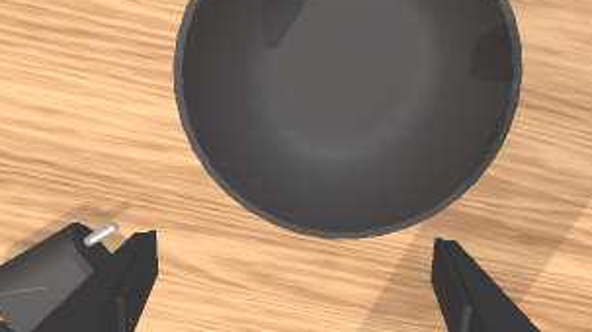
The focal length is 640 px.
Query: Measure how far the bowl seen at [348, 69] is from the gripper's fingertips.
Result: ~10.0 cm
Query: How far forward until the jaws are level with the plug?
Result: ~7.7 cm
Query: Would the gripper have to move left or right to meet the plug?
Result: left
Query: how much do i slide the jaws over and up or down so they're lined up on point [503, 59]
Result: right 7.2 cm, up 3.8 cm
Query: Along the viewing direction, how far away is point [503, 59]?
Result: ~22.3 cm
